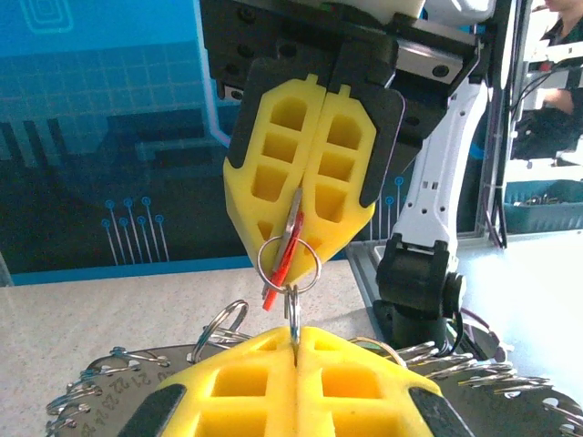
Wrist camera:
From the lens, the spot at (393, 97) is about 4.5 inches away.
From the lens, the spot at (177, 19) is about 22.9 inches away.
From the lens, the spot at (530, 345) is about 17.3 inches away.
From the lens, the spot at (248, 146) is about 4.4 inches away.
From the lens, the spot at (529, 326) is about 18.4 inches away.
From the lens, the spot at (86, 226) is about 28.1 inches away.
